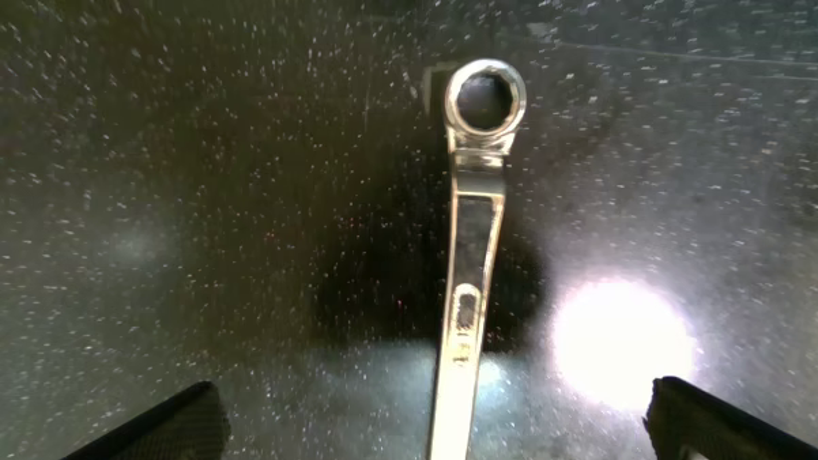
Query: Where is the long polished silver wrench at (463,313) left-right relative to the gripper fingers, and how far? A rough figure will do.
Result: Lining my fingers up with the long polished silver wrench at (463,313) takes a sideways move of 8 millimeters to the right.
Query: Forward distance along the gripper's pointing direction, fingertips to the long polished silver wrench at (463,313)? A rough figure will do.
Result: Depth-wise, along the approach, the long polished silver wrench at (463,313) lies in front of the fingers by 37 millimeters.
